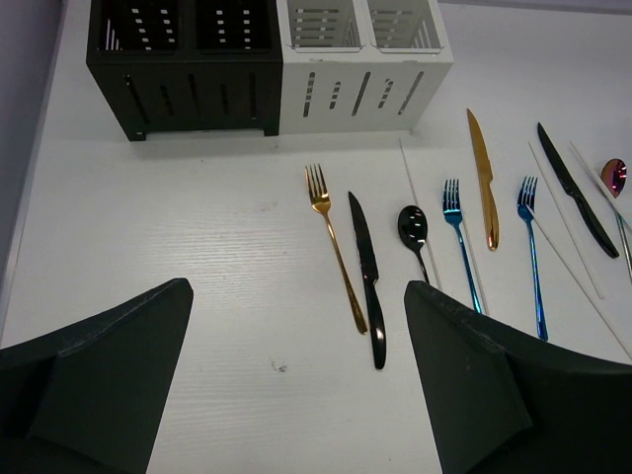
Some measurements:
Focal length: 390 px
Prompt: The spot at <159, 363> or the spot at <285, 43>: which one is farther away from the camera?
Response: The spot at <285, 43>.

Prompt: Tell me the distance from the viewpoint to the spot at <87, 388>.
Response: 8.3 cm.

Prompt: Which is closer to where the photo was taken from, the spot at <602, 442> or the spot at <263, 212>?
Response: The spot at <602, 442>.

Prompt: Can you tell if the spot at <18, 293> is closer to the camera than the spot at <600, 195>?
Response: Yes.

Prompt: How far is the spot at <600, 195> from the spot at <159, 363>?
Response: 61.9 cm.

